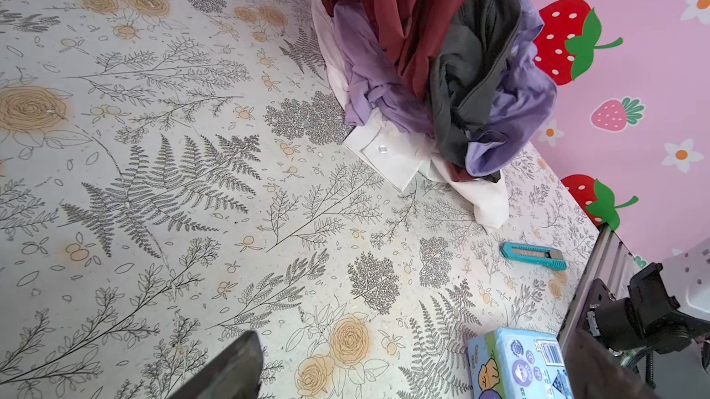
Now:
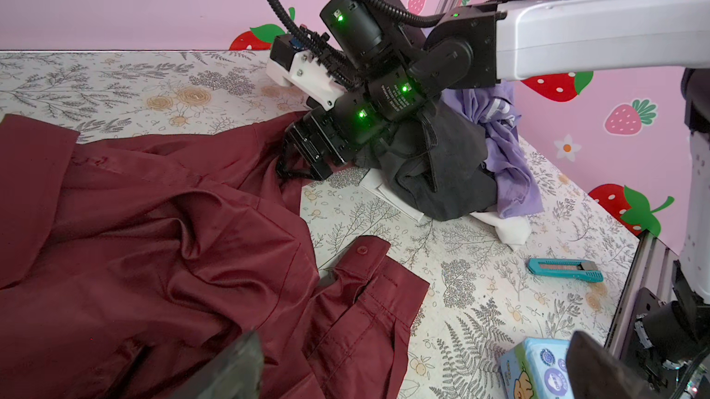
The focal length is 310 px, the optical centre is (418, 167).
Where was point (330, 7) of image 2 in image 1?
moved
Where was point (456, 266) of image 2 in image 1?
[434, 243]
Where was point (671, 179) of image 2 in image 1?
[641, 180]
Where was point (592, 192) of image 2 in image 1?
[564, 180]
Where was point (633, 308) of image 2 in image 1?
[587, 297]
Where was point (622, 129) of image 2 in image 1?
[607, 124]
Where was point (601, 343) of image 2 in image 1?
on the gripper
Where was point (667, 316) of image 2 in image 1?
[619, 311]
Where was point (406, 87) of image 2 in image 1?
moved
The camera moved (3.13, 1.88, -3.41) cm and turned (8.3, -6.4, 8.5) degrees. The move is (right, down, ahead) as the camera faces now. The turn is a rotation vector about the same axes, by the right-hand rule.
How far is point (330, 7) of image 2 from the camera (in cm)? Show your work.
Match in image 1: it moved, so can't triangulate
Depth: about 26.3 cm
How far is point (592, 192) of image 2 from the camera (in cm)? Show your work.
Match in image 1: (564, 180)
Lens distortion: small
With the camera's turn undone = (564, 180) rotated by (-8.3, 6.4, -8.5) degrees = (615, 201)
Shift in x = 615 - 592 = 23 px
Pixels from centre = 615 - 418 = 197 px
Depth = (focal length * move right - pixels from centre * move ahead) / shift = (310 * 3.13 - 197 * (-3.41)) / 23 = (970.3 - (-671.77)) / 23 = 1642.07 / 23 = 71.4 cm
